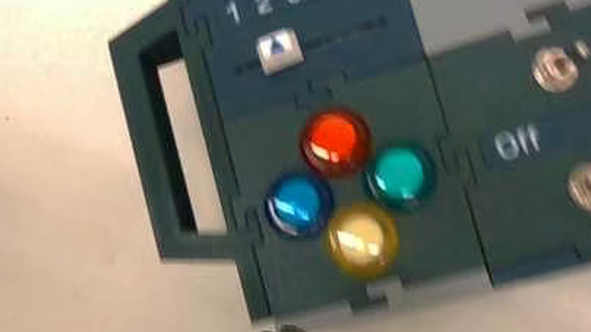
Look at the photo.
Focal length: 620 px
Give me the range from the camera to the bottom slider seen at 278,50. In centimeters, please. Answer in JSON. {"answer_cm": 28.1}
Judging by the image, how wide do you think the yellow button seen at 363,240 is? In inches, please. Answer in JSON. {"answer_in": 1.2}
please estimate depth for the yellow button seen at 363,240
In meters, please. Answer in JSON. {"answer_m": 0.277}
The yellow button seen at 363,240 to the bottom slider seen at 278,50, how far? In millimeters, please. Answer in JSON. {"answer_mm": 94}
